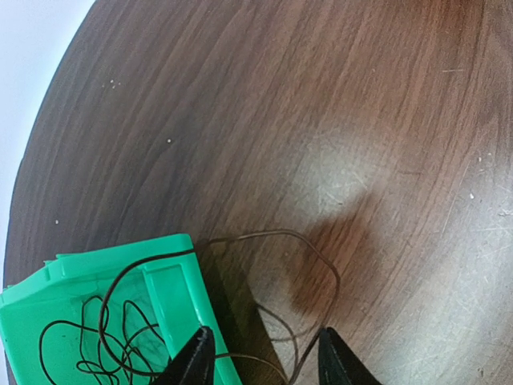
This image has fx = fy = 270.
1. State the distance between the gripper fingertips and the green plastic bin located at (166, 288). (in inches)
2.2 in
